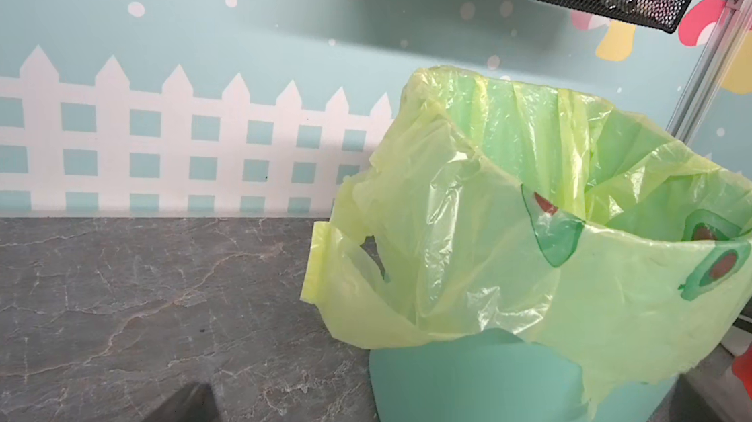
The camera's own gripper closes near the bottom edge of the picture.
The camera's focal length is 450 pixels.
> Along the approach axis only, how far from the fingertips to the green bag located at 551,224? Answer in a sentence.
The approach-axis offset between the TCP and the green bag located at 551,224 is 93mm.
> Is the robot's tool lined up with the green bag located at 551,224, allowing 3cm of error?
no
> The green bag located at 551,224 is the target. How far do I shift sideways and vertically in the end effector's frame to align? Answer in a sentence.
To line the gripper up with the green bag located at 551,224 in its own frame, it should move 47mm right and 21mm down.
